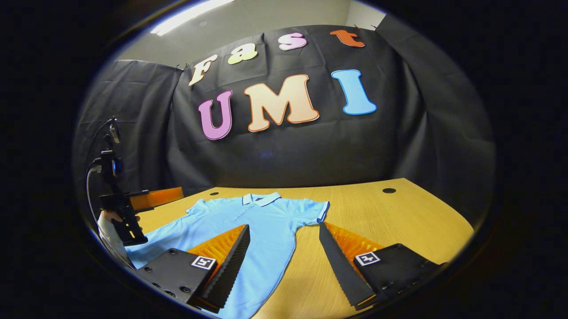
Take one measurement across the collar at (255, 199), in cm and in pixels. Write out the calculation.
Actual size ≈ 14.3 cm
Opposite edges: (241, 200), (277, 199)
Size in the image = sqrt((277 - 241)^2 + (200 - 199)^2) = 36 px
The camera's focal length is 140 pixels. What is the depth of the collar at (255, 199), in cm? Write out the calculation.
Depth = focal length * actual size / size in the image = 140 * 14.3 / 36 = 55.6 cm
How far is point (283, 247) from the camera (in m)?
0.244
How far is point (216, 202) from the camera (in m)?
0.540
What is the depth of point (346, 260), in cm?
6.8
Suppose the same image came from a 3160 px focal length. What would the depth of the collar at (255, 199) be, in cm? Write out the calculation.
Depth = focal length * actual size / size in the image = 3160 * 14.3 / 36 = 1255.2 cm
